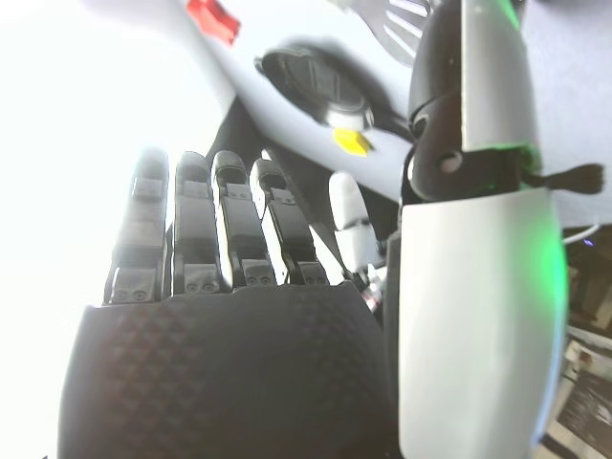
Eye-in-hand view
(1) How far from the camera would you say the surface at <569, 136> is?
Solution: 25.0 cm
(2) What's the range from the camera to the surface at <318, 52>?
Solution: 33.4 cm
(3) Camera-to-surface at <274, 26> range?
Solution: 33.2 cm
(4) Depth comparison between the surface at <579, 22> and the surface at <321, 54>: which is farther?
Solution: the surface at <321, 54>
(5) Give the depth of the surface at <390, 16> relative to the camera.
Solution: 23.5 cm
